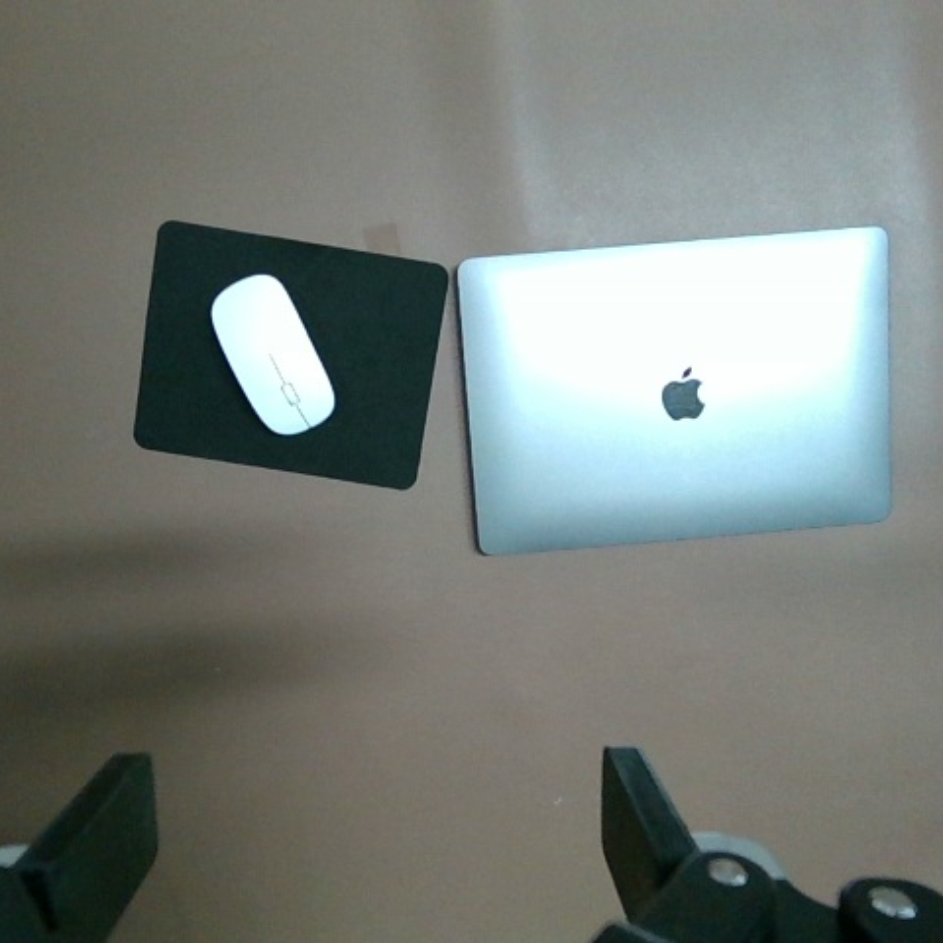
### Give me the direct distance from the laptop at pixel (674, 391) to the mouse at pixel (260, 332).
29.3 cm.

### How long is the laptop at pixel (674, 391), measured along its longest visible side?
30.1 cm.

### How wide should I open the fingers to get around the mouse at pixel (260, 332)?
5.8 cm.

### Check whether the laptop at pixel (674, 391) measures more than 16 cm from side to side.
Yes.

